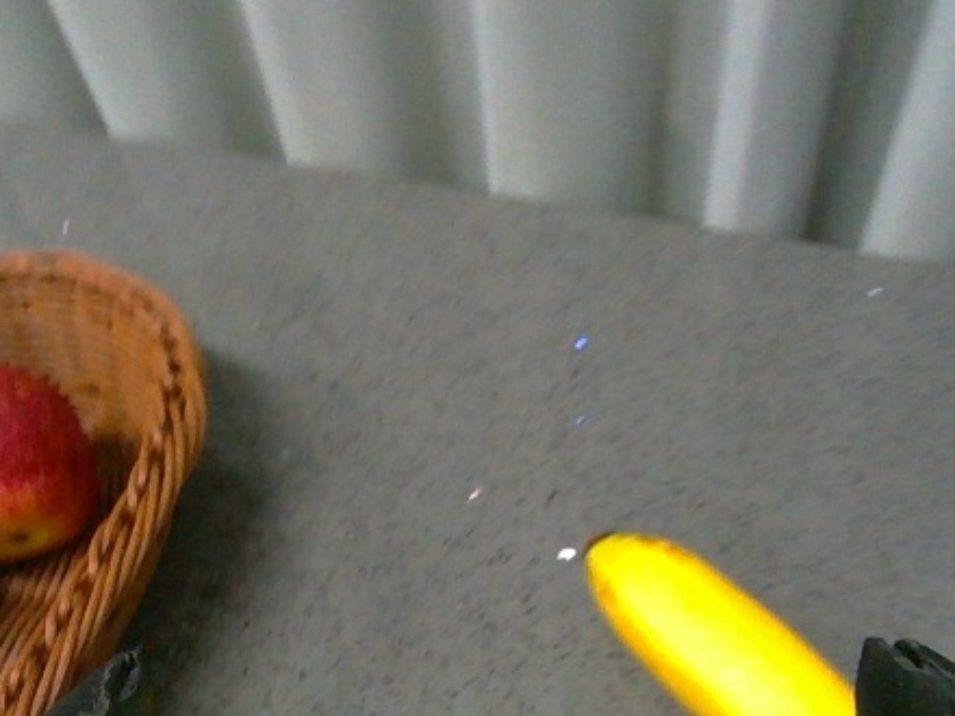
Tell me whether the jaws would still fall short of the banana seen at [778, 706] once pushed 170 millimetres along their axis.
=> no
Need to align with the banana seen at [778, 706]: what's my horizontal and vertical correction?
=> 95 millimetres right / 107 millimetres down
